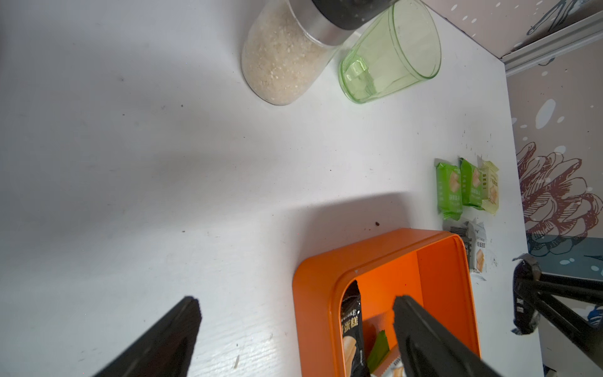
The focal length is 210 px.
If a horizontal line swept down the image from its top edge, which would it touch first, the black packet located at <355, 357> or the translucent green cup located at <394, 58>?
A. the translucent green cup
B. the black packet

A. the translucent green cup

Would pulling the translucent green cup located at <394, 58> to the right bring it closer to the centre of the photo?
A. yes
B. no

B. no

If you crop this photo from the bottom edge upward, is the black packet located at <355, 357> the last of the two to be cut away, compared with the translucent green cup located at <394, 58>?
A. yes
B. no

B. no

